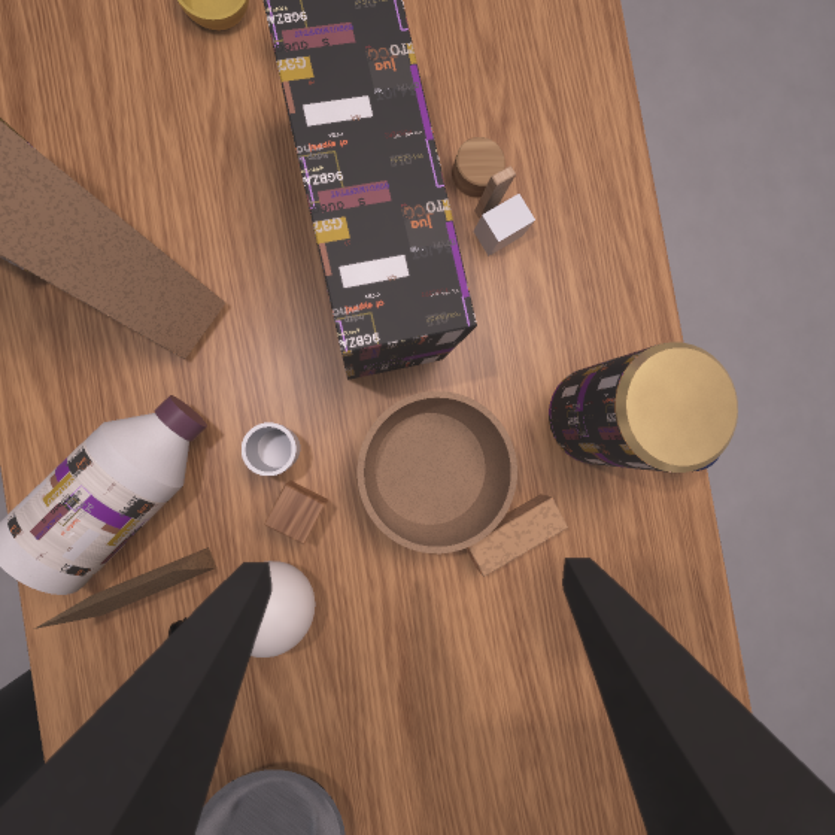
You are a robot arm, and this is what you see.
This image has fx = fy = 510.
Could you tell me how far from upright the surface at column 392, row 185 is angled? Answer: around 90 degrees
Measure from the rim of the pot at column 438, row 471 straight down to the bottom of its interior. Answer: around 4 centimeters
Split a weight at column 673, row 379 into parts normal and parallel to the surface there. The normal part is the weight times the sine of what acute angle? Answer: around 90 degrees
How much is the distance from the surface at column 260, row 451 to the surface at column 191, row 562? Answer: around 8 centimeters
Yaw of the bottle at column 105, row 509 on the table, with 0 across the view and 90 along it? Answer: around 47 degrees
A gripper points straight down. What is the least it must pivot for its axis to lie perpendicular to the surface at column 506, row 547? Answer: around 0 degrees
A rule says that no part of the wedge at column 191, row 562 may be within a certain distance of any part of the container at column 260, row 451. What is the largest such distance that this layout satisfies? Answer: around 7 centimeters
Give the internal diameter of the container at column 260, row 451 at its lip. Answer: around 3 centimeters
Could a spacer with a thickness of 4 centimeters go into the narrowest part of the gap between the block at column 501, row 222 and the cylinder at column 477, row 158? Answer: no
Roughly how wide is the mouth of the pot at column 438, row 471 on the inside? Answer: around 10 centimeters
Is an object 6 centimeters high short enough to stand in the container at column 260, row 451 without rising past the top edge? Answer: no
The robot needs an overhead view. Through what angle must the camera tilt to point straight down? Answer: around 7 degrees
